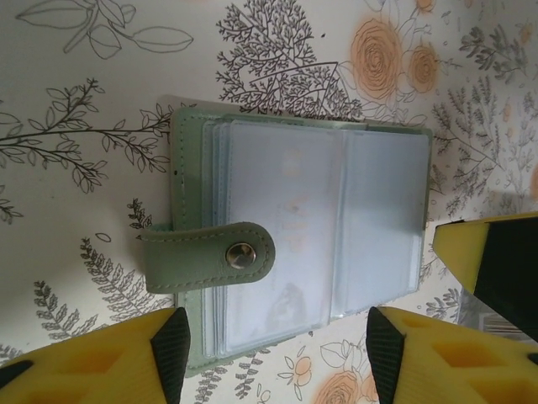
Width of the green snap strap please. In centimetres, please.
2.0 centimetres.
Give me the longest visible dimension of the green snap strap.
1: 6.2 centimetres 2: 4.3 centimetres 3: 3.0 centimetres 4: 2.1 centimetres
2
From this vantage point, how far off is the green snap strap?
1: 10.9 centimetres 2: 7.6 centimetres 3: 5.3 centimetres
1
